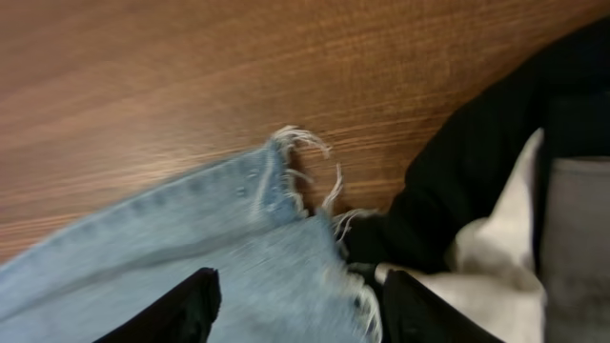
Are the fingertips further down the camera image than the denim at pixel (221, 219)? yes
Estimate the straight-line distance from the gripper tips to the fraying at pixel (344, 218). 6.0 cm
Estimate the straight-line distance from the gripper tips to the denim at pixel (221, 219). 8.7 cm
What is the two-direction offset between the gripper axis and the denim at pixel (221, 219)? 4.5 cm to the left, then 2.4 cm down
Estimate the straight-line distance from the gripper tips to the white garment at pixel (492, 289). 6.1 cm
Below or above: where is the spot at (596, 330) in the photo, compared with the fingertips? below
